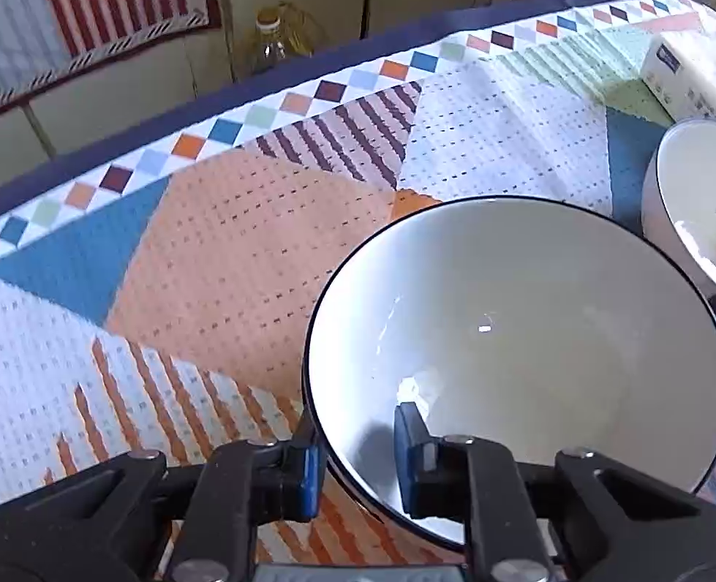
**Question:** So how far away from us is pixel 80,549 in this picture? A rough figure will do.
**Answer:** approx. 6 cm

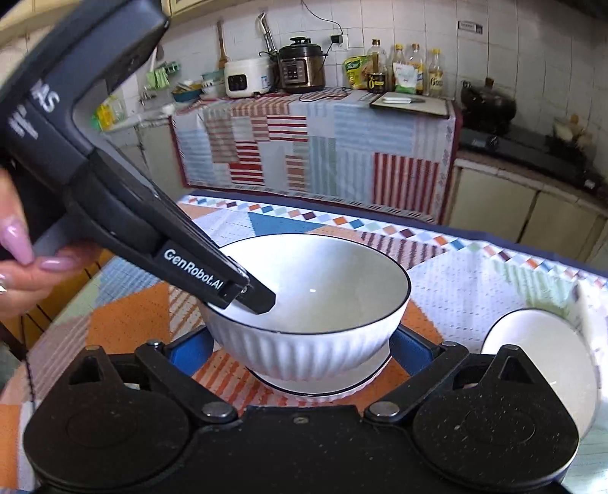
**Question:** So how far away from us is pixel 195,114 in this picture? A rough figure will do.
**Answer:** approx. 118 cm

